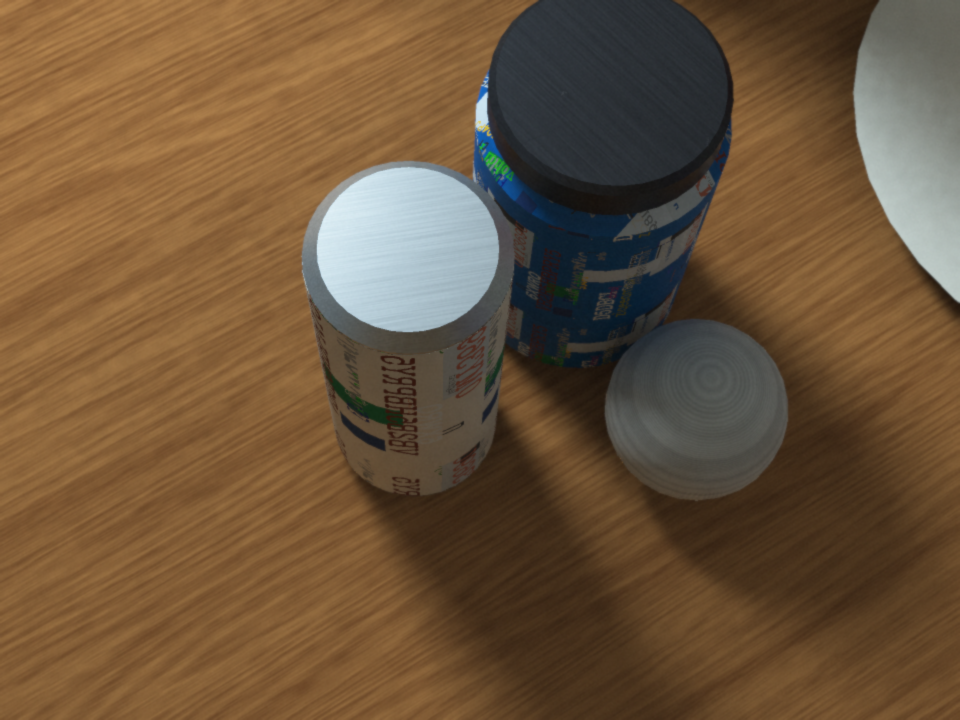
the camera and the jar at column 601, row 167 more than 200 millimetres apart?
yes
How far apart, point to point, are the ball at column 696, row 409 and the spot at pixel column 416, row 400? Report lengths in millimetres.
92
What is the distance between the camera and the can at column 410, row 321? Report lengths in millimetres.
357
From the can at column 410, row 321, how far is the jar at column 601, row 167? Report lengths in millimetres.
69
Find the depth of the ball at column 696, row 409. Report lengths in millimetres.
435
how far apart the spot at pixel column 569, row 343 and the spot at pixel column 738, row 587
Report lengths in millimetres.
95
